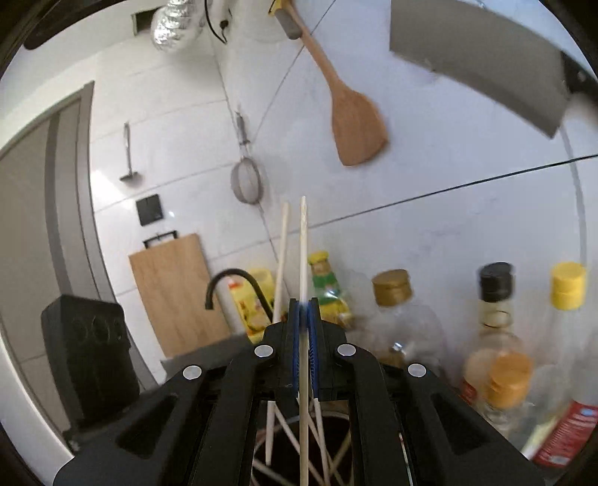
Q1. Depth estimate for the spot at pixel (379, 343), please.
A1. It's about 17.9 centimetres away.

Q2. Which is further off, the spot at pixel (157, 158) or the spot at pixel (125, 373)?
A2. The spot at pixel (157, 158) is further.

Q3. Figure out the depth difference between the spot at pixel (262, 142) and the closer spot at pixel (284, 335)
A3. 47.1 centimetres farther.

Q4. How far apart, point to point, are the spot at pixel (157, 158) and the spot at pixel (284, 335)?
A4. Somewhere around 82.2 centimetres.

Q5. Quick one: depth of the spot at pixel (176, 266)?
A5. Approximately 65.5 centimetres.

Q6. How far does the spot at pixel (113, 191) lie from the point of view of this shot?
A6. The spot at pixel (113, 191) sits about 58.8 centimetres away.

